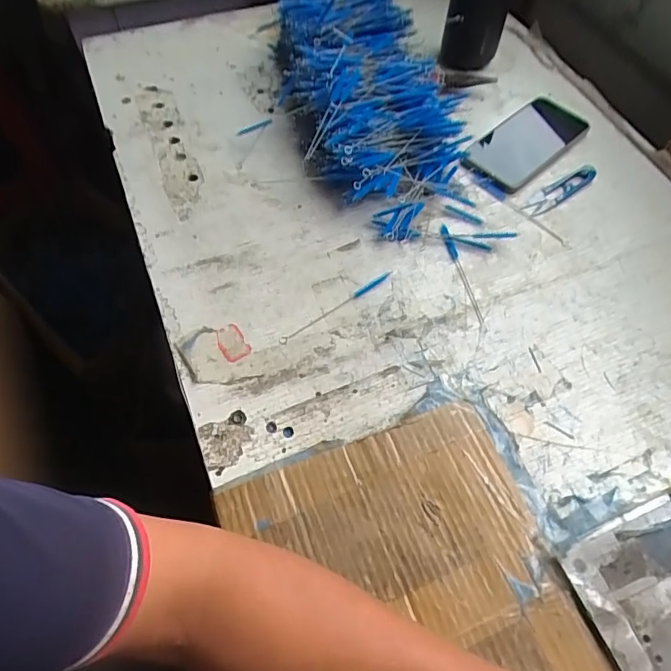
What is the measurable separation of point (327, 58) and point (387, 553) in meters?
0.49

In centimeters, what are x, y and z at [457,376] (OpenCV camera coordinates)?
(10.7, 3.6, 44.2)

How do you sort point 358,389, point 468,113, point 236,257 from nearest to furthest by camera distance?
point 358,389 → point 236,257 → point 468,113

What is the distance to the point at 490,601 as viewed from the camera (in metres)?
0.35

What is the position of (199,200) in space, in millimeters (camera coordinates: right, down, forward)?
(-145, -144, 536)

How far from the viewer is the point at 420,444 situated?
1.326 ft

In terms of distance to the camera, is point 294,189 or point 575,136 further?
point 575,136

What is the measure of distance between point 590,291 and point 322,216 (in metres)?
0.28

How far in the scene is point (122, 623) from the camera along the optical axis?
0.25 meters

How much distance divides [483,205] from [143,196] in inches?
14.42

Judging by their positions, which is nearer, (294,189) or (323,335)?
(323,335)

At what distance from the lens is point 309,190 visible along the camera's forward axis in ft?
1.76

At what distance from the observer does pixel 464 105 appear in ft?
1.79

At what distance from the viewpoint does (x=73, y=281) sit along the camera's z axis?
53.68 inches

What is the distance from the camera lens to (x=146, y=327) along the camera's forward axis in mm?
1330

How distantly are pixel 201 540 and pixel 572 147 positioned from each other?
59.0 cm

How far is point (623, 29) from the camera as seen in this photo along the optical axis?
71.1 cm

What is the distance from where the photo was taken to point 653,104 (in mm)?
839

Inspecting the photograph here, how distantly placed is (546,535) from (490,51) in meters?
0.60

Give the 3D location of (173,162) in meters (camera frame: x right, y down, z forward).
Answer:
(-0.183, -0.195, 0.568)

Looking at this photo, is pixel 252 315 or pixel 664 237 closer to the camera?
pixel 252 315

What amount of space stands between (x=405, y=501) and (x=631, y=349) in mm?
262

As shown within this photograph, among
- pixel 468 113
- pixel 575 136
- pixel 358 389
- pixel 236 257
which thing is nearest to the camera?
pixel 358 389
